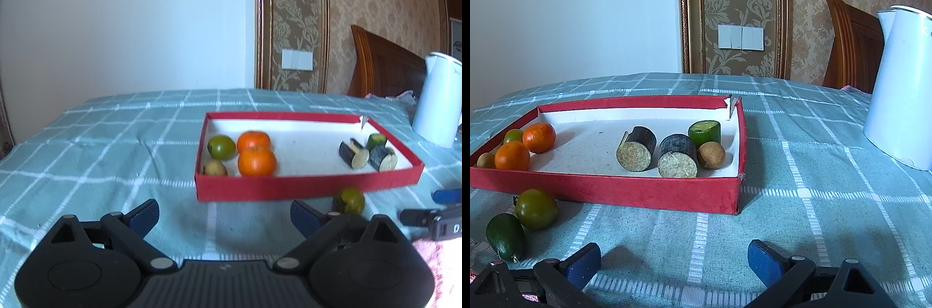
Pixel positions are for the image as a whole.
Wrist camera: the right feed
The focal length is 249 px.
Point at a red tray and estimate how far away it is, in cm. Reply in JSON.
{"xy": [598, 190], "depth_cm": 18.8}
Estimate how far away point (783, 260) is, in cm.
9.6
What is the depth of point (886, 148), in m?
0.260
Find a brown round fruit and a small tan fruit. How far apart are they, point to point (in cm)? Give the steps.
Brown round fruit: at (711, 155), depth: about 22.1 cm
Small tan fruit: at (485, 160), depth: about 23.6 cm
Offset in the image plane: about 26.3 cm
Depth offset = 23.6 - 22.1 = 1.5 cm
Straight-line distance = sqrt(offset in the image plane^2 + depth offset^2) = sqrt(26.3^2 + 1.5^2) = 26.3 cm
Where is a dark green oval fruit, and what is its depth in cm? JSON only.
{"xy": [505, 236], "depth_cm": 14.4}
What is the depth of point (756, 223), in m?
0.180
